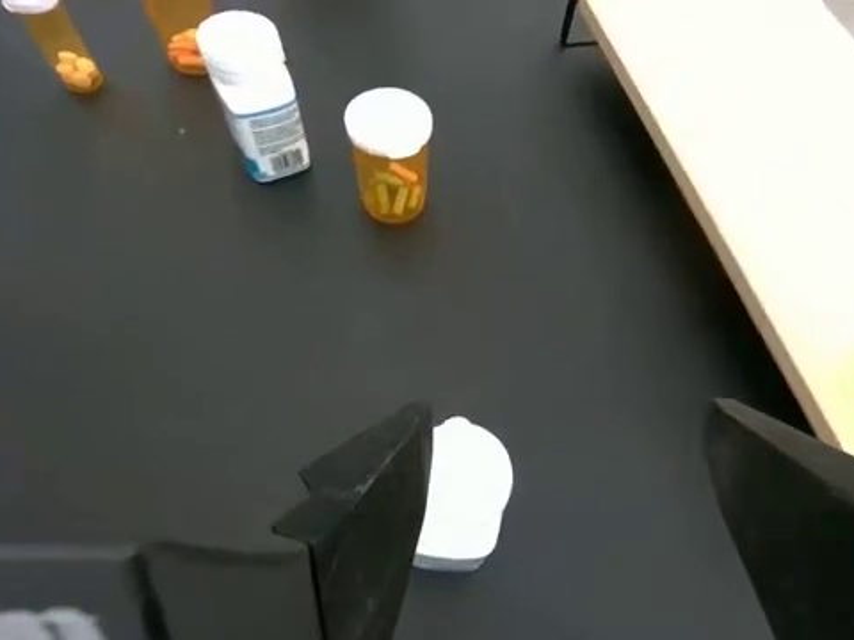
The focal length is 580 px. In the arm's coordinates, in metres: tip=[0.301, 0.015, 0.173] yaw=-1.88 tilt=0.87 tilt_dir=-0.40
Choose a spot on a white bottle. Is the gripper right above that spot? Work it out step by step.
White bottle: pixel (461, 495)
Where the gripper would land: (492, 551)
Gap right in the image ≈ -0.017 m
Gap up in the image ≈ 0.008 m
Image right, in the arm's axes = (cos(yaw), sin(yaw)) = (cos(-1.88), sin(-1.88)) = (-0.304, -0.953)
Image up, in the arm's axes = (-sin(yaw), cos(yaw)) = (0.953, -0.304)
Move = gap right × image right + gap up × image up = -0.017 × (-0.304, -0.953) + 0.008 × (0.953, -0.304) = (0.013, 0.014) m
New position = tip + move = (0.301, 0.015) + (0.013, 0.014) = (0.314, 0.029) m
Distance to move = √(0.013² + 0.014²) = 0.019 m
Lined up (within 0.02 m)? 0.019 < 0.02, so yes
